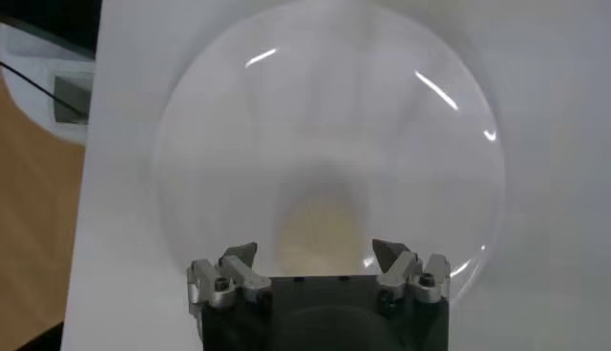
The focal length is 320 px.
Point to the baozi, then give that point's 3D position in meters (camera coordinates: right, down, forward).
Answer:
(320, 219), at (0.012, 0.037, 0.303)

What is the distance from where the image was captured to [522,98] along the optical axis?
312 millimetres

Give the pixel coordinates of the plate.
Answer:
(329, 96)

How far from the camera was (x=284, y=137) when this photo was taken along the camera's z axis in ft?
1.004

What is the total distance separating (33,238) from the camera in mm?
1076

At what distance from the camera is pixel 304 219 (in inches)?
11.93

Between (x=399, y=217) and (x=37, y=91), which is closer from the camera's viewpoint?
(x=399, y=217)

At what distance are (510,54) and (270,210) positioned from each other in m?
0.286

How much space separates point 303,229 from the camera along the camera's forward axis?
11.90 inches

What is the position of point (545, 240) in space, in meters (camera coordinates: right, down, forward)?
(0.233, 0.058, 0.305)

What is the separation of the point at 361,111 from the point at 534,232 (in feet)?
0.679

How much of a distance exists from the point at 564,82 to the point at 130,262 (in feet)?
1.528

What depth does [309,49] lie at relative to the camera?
0.978 ft

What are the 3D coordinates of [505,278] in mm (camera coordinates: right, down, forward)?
(192, 94, 303)

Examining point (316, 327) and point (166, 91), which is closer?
point (316, 327)

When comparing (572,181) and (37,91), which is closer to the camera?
(572,181)

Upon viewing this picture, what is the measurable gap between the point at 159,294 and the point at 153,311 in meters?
0.017

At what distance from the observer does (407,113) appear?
1.002 ft

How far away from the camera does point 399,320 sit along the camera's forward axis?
0.138 m
